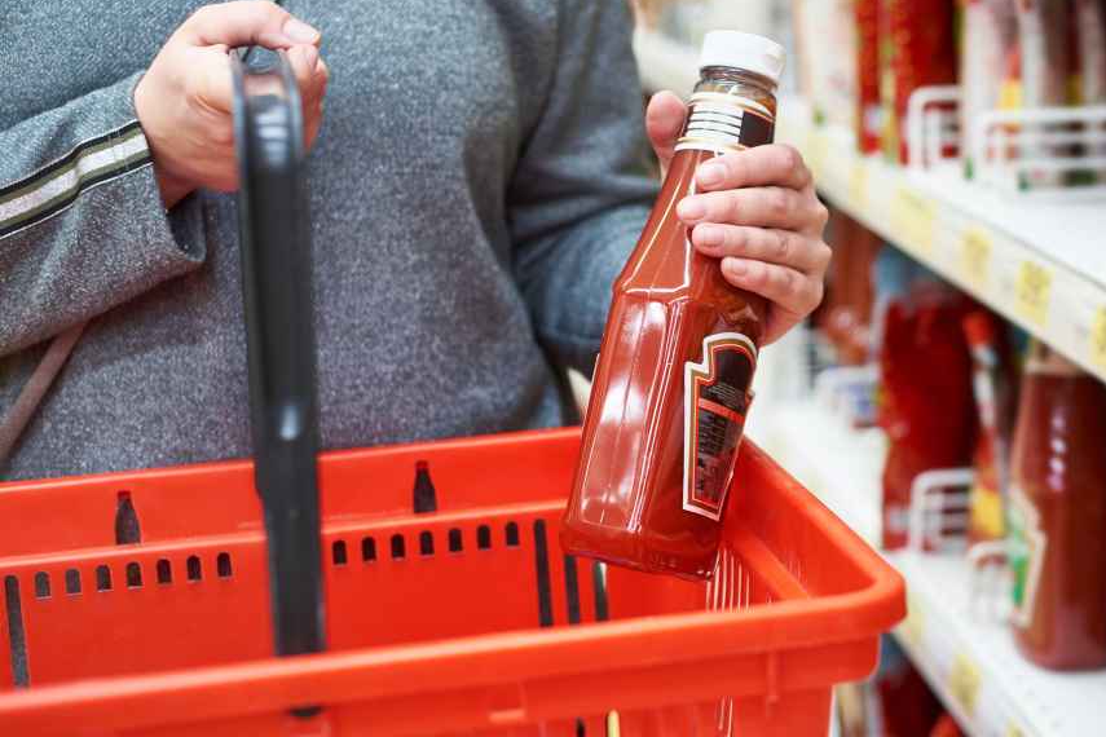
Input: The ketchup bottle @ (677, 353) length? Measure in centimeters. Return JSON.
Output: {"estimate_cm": 22}
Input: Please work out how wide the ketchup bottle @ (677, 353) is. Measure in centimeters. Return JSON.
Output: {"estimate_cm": 6}
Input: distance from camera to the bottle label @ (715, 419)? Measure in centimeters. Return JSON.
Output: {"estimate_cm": 93}
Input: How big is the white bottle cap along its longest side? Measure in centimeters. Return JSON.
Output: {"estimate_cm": 3}
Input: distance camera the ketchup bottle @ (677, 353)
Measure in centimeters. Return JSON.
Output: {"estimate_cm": 92}
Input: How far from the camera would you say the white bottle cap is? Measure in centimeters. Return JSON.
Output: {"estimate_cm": 94}
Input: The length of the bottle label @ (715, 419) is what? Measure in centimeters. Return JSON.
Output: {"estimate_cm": 7}
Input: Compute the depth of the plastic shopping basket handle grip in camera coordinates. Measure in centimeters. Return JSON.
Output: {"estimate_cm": 76}
